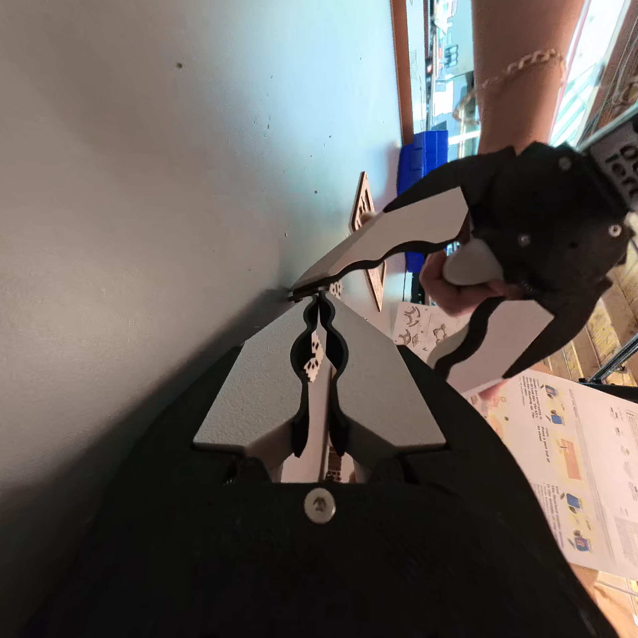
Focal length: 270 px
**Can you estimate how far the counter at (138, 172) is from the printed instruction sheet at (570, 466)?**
651 millimetres

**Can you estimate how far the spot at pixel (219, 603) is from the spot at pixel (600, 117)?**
6523 millimetres

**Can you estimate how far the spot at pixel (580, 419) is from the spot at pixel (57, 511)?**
692 millimetres

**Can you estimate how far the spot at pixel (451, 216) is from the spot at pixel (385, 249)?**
37 millimetres

